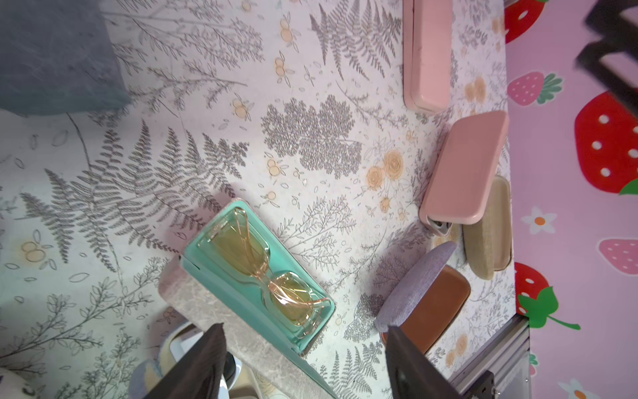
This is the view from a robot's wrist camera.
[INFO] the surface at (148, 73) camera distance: 0.178 m
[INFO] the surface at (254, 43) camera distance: 0.217 m
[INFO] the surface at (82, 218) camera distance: 0.162 m
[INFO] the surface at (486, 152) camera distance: 0.299 m
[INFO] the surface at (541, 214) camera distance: 0.514 m
